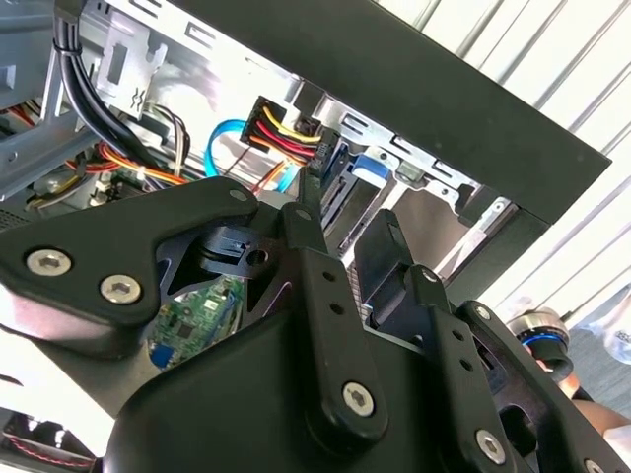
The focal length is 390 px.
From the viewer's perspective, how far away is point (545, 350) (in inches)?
15.95

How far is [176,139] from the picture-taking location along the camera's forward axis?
0.941 ft

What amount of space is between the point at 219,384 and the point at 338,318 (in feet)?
0.087

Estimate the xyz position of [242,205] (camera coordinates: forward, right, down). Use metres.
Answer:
(0.112, -0.021, -0.008)

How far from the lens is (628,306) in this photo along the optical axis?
2.085ft

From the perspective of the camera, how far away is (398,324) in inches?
4.58

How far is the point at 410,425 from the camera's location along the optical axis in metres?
0.074

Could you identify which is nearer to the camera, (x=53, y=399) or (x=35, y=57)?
(x=53, y=399)

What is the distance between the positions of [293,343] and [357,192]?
5.05 inches

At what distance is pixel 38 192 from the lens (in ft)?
1.215

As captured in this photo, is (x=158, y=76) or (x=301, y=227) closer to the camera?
(x=301, y=227)

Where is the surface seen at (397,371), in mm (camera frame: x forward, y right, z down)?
(85, 18, 30)

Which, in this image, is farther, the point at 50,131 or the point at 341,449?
the point at 50,131

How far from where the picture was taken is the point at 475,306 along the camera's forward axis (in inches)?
4.76

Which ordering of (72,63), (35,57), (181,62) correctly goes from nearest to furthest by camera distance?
(72,63)
(35,57)
(181,62)

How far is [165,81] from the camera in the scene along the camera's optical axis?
0.319m

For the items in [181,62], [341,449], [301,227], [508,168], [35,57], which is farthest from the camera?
[181,62]

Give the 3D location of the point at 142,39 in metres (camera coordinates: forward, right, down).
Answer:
(0.250, -0.112, -0.126)

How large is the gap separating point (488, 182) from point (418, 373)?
111mm

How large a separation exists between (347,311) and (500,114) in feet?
0.384

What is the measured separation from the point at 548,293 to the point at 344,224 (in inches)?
12.80

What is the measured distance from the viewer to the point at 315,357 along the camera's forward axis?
0.227 feet

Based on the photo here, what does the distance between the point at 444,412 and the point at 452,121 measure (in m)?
0.118
